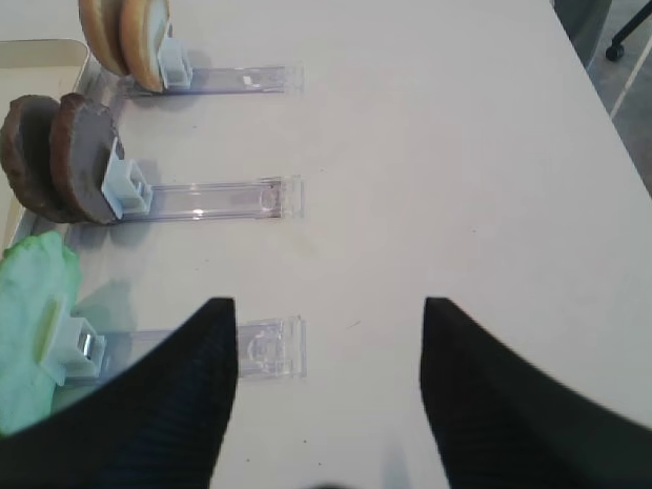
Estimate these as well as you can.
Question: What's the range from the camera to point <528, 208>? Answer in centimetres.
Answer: about 39.7 centimetres

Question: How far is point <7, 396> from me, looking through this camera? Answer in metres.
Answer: about 0.257 metres

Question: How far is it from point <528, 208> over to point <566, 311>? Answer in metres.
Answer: about 0.088 metres

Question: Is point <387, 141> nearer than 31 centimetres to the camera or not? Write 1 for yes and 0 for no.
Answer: 0

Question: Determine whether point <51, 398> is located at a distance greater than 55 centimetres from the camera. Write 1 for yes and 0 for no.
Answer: 0

